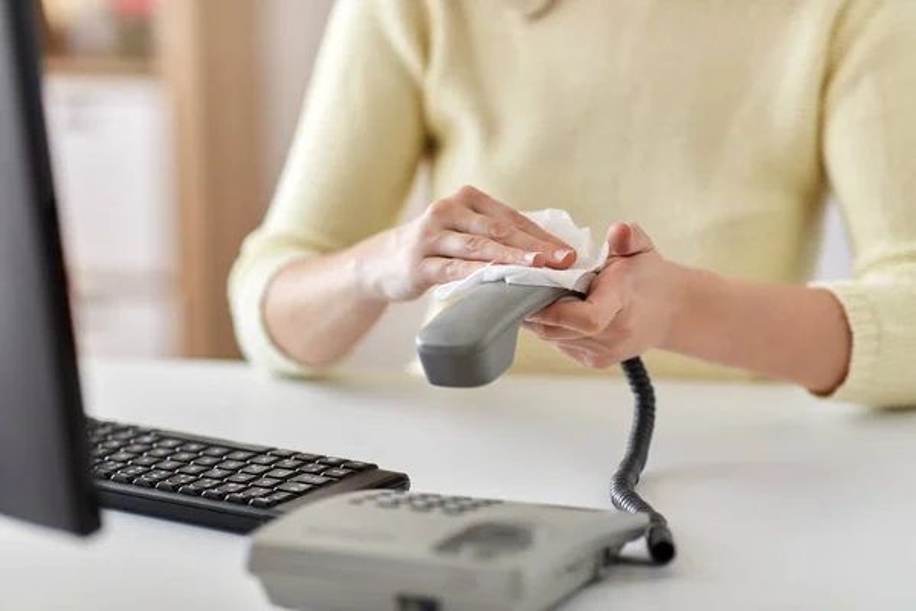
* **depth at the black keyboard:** 139 cm.
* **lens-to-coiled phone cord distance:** 155 cm.
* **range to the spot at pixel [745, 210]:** 212 cm.
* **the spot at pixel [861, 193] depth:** 199 cm.
